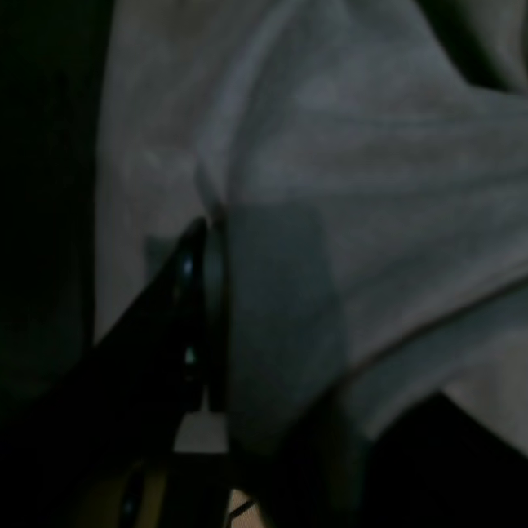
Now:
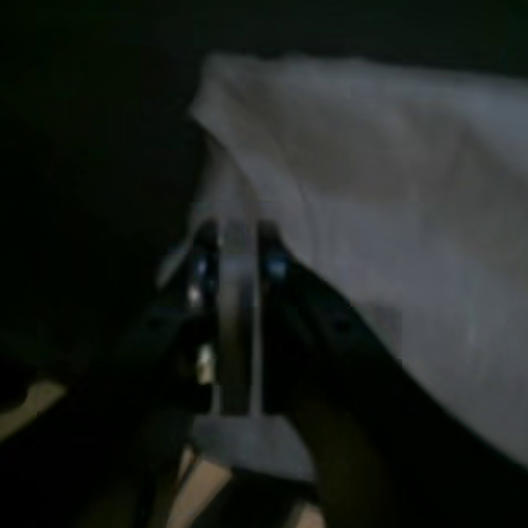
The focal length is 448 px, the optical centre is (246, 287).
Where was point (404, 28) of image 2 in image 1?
out of view
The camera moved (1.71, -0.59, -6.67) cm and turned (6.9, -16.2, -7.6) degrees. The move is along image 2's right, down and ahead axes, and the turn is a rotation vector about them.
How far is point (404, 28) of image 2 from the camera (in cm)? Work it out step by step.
In image 1: out of view, so can't triangulate
Estimated depth ~ 18.7 cm
